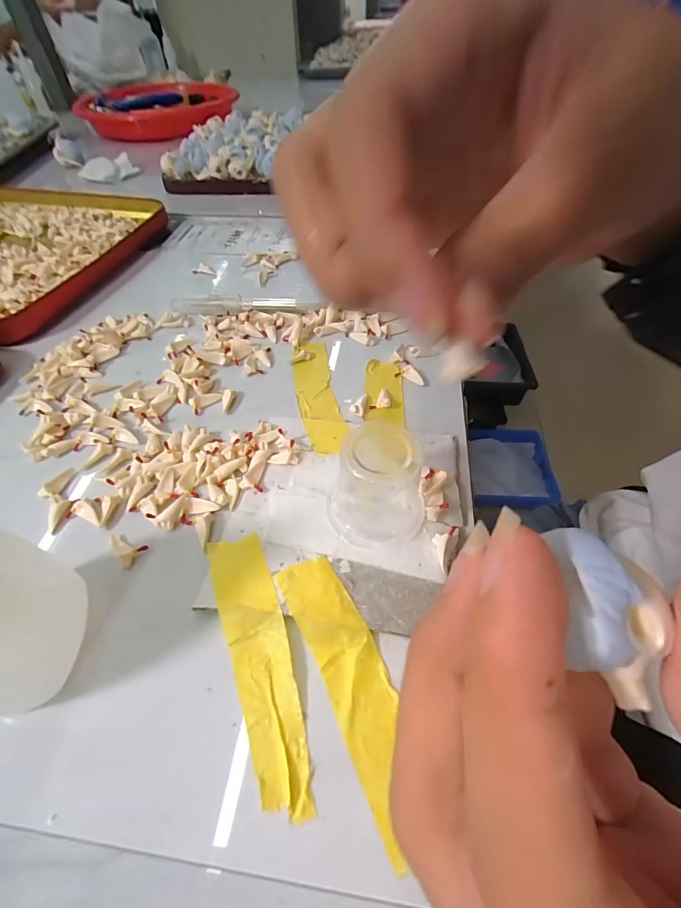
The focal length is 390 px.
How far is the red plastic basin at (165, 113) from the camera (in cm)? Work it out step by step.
Edge pixels: (72, 105), (237, 100)
Physical size ≈ 23.7 cm
Size in the image = √((237 − 72)² + (105 − 100)²) = 165 px
Distance from the camera = focal length × physical size / size in the image = 390 × 23.7 / 165 = 56.0 cm
